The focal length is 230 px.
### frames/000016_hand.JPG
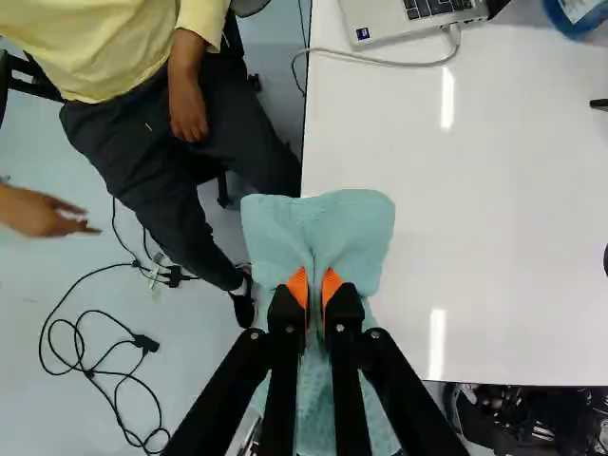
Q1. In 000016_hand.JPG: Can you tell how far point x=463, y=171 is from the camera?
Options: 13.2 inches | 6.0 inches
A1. 13.2 inches

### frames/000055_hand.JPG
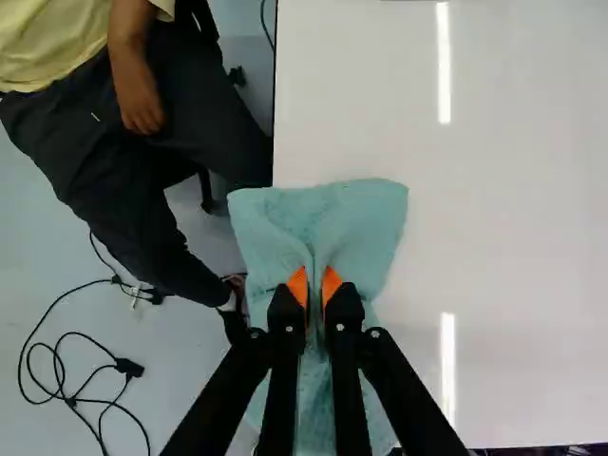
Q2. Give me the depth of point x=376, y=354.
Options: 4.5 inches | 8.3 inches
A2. 4.5 inches

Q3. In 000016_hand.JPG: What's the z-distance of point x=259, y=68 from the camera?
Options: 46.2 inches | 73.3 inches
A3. 46.2 inches

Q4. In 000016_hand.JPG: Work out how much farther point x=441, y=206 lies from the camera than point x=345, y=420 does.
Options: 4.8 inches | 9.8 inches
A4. 9.8 inches

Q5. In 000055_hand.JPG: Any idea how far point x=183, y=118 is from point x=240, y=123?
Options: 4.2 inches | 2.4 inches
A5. 4.2 inches

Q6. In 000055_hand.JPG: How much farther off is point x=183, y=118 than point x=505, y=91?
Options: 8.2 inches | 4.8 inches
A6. 8.2 inches

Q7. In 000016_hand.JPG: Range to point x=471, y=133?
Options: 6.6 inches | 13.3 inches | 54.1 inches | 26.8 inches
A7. 13.3 inches

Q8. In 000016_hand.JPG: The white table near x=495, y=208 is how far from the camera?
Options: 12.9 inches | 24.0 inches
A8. 12.9 inches

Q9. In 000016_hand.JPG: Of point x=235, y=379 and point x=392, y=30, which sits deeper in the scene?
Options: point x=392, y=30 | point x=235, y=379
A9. point x=392, y=30

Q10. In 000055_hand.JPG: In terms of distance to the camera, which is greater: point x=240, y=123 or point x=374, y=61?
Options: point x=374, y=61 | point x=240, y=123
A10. point x=240, y=123

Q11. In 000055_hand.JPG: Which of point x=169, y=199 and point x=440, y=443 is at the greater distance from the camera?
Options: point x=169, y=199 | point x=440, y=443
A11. point x=169, y=199

